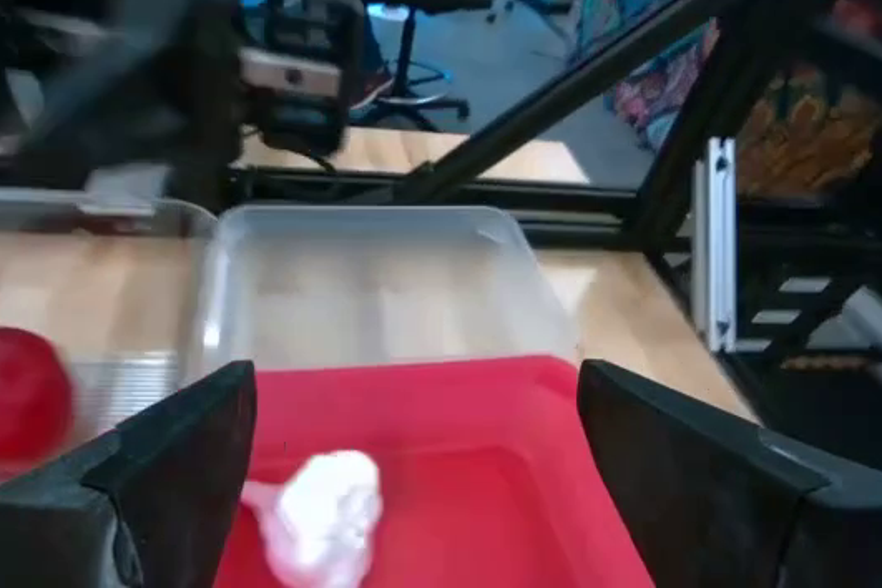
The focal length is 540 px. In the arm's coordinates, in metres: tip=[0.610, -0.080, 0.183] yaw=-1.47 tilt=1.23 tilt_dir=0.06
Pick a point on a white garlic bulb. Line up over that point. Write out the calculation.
White garlic bulb: pixel (323, 509)
Where the gripper would land: below the picture
Offset right in the picture ≈ -0.015 m
Offset up in the picture ≈ 0.037 m
Picture right, in the arm's axes = (cos(yaw), sin(yaw)) = (cos(-1.47), sin(-1.47)) = (0.101, -0.995)
Picture up, in the arm's axes = (-sin(yaw), cos(yaw)) = (0.995, 0.101)
Move = offset right × picture right + offset up × picture up = -0.015 × (0.101, -0.995) + 0.037 × (0.995, 0.101) = (0.035, 0.019) m
New position = tip + move = (0.610, -0.080) + (0.035, 0.019) = (0.645, -0.061) m
Distance to move = √(0.035² + 0.019²) = 0.040 m
Lined up already (within 0.02 m)? 0.040 ≥ 0.02, so no
